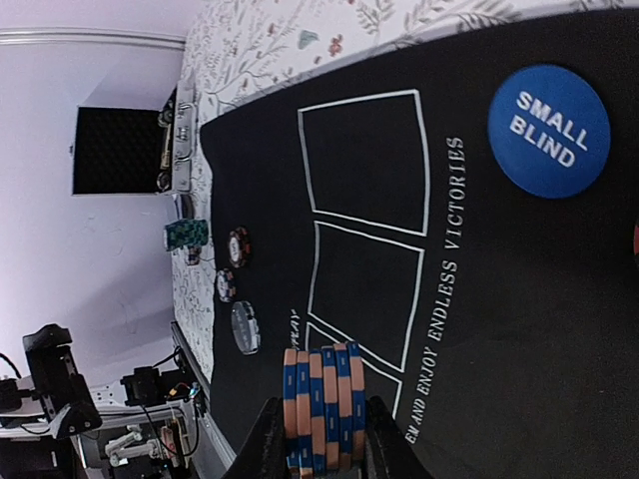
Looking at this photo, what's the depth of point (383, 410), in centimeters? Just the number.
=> 7.9
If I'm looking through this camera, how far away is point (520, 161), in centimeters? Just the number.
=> 11.1
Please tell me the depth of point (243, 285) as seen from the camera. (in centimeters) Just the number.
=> 36.5
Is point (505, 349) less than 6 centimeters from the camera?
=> no
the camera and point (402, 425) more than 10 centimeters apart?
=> yes
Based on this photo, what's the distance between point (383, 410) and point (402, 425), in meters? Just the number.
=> 0.122
